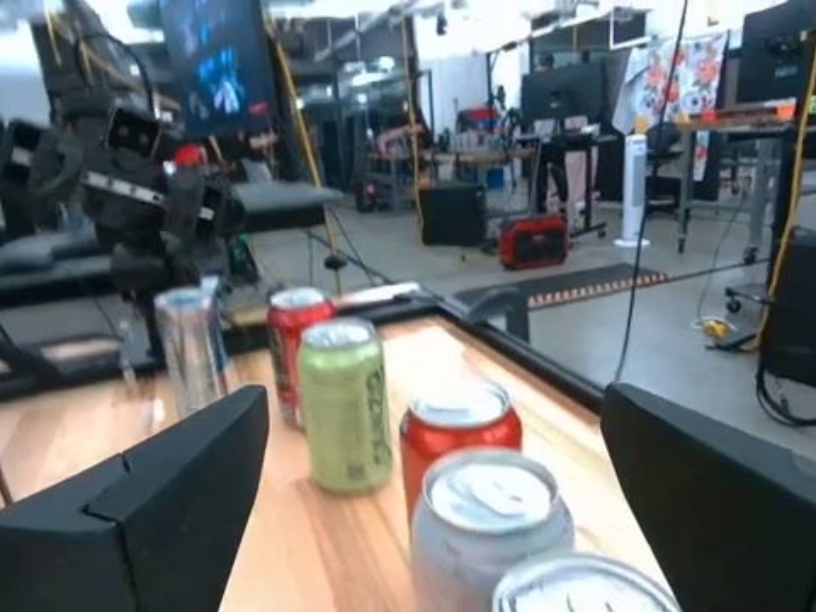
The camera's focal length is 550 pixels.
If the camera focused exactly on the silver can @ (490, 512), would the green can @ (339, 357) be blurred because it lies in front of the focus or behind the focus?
behind the focus
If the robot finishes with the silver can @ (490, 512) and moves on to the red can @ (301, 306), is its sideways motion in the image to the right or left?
left
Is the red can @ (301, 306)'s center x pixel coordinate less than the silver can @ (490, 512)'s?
yes
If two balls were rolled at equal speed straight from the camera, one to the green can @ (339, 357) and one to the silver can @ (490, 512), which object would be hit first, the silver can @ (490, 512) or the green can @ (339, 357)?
the silver can
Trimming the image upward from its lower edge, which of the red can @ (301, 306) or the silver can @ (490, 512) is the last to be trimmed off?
the red can
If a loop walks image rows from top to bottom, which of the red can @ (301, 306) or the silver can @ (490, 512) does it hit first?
the red can
